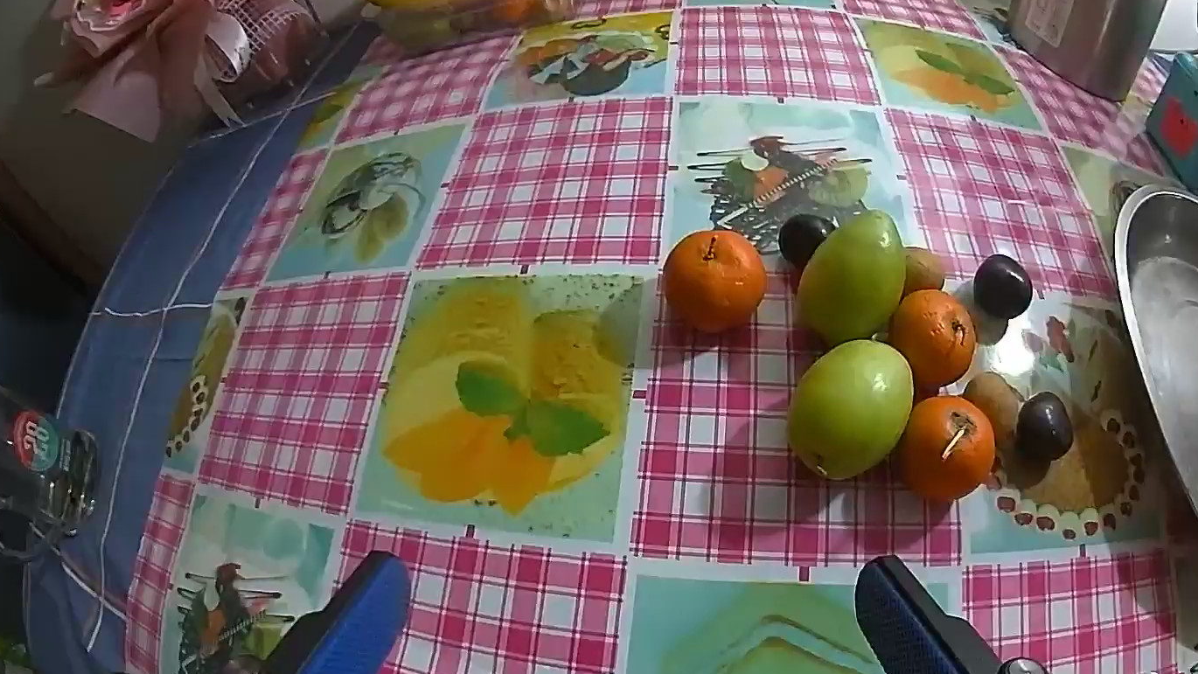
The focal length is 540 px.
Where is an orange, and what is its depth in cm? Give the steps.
Position in the image: (713, 273)
Edge pixels: (667, 300), (760, 258)
Apparent size = sqrt((760 - 667)^2 + (300 - 258)^2) = 102 px
Physical size: about 3.9 cm
Distance = focal length * physical size / apparent size = 540 * 3.9 / 102 = 20.6 cm
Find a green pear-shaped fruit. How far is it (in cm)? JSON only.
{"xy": [854, 277], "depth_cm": 17.8}
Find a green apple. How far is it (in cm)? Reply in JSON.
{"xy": [849, 407], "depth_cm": 15.9}
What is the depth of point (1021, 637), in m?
0.15
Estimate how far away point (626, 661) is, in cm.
16.9
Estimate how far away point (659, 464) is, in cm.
19.8
